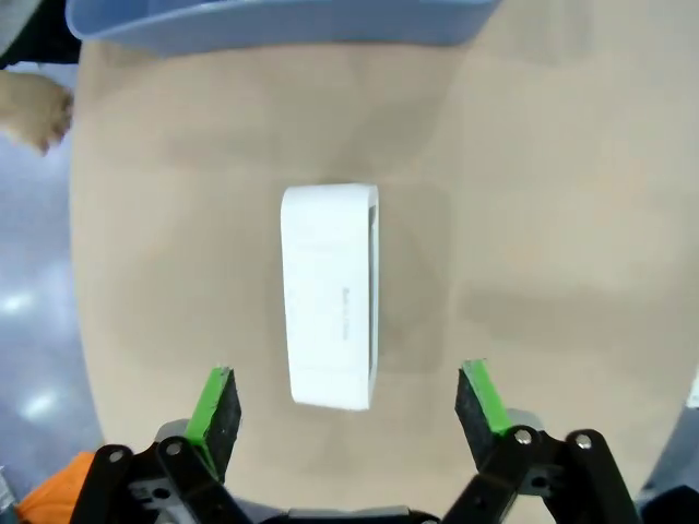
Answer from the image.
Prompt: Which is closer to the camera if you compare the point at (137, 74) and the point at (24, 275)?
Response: the point at (137, 74)

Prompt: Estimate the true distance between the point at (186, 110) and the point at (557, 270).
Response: 12 inches

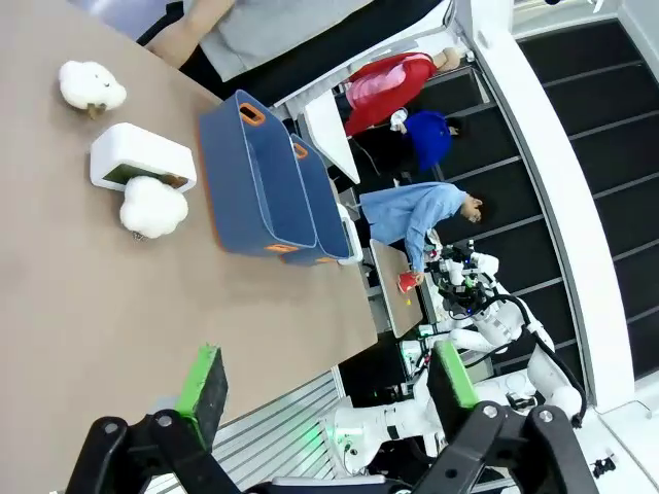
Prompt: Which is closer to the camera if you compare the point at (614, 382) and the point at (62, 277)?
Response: the point at (62, 277)

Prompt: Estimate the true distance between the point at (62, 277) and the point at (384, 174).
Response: 128 inches

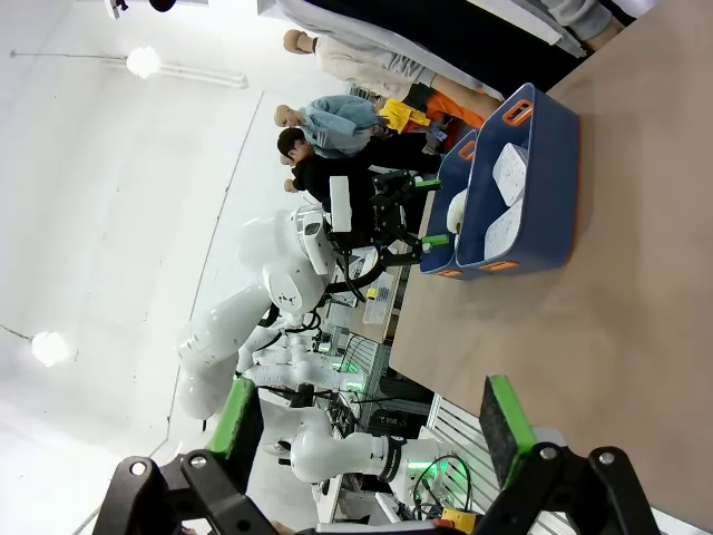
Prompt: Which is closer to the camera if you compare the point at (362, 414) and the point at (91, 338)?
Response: the point at (362, 414)

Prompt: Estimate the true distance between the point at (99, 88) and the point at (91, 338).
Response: 120 inches

